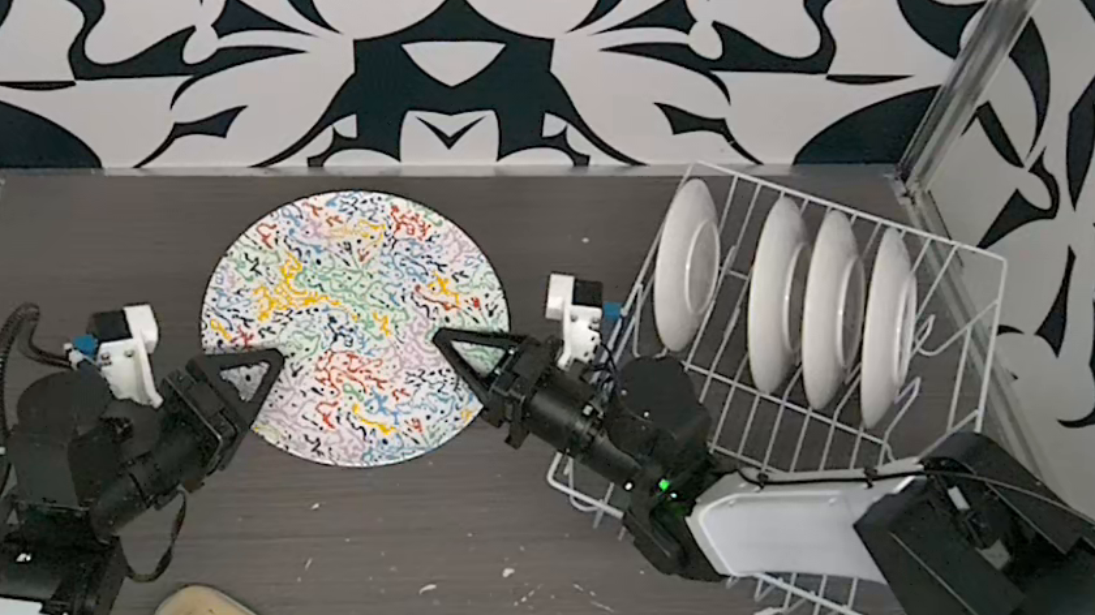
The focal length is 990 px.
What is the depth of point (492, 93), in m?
1.17
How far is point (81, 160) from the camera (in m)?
1.28
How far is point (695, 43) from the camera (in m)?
1.16
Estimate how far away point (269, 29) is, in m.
1.14
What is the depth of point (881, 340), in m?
0.92
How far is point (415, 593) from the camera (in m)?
0.90
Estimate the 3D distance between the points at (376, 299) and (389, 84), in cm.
42.3
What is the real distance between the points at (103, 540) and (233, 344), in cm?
21.3
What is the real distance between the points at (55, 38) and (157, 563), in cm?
68.1
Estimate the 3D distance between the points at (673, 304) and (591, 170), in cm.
34.5
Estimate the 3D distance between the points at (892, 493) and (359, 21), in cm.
78.5
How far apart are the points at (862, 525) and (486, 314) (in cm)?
38.3
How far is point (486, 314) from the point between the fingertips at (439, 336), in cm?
4.5
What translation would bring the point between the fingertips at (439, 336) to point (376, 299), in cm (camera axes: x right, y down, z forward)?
-5.4, -3.2, 1.3
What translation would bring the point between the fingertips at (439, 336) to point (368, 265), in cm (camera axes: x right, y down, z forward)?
-6.2, -6.1, 2.6
